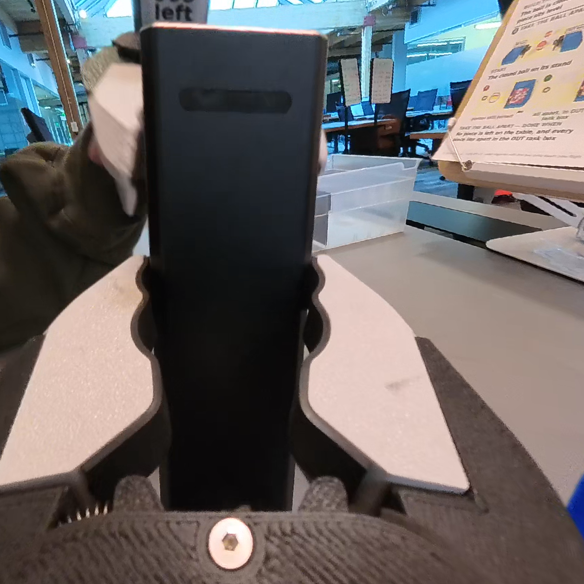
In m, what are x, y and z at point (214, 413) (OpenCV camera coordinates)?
(-0.028, 0.042, 0.128)

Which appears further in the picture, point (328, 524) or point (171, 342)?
point (171, 342)

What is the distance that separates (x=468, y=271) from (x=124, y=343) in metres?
0.422

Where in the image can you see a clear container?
(359, 198)

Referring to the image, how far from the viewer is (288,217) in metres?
0.113

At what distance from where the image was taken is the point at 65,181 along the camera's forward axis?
0.250 metres

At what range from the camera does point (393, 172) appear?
1.729 feet

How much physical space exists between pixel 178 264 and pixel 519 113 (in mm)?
425

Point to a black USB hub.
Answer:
(231,247)

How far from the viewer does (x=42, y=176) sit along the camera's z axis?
9.81 inches

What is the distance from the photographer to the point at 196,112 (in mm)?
94

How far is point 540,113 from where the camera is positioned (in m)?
0.390

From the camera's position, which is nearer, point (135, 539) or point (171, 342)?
point (135, 539)

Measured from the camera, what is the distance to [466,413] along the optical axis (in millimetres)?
80

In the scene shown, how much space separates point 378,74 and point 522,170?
3.132 m

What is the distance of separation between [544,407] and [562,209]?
0.327 metres

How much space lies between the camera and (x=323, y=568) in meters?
0.050

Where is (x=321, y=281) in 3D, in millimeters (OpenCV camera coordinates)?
(7, -4, 115)
